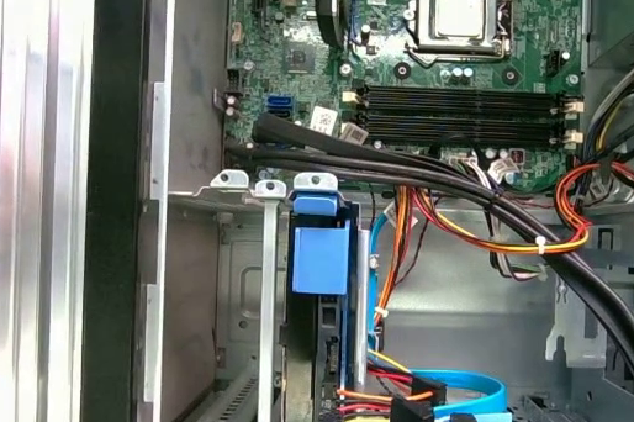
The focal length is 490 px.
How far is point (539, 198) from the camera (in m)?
0.34
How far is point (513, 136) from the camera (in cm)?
32.9
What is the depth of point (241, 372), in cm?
34.3
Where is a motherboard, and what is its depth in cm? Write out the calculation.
Position in the image: (424, 41)
Opposite edges: (228, 59), (580, 64)
Apparent size = sqrt((580 - 228)^2 + (64 - 59)^2) = 352 px
Real size ≈ 24.4 cm
Depth = focal length * real size / apparent size = 490 * 24.4 / 352 = 34.0 cm
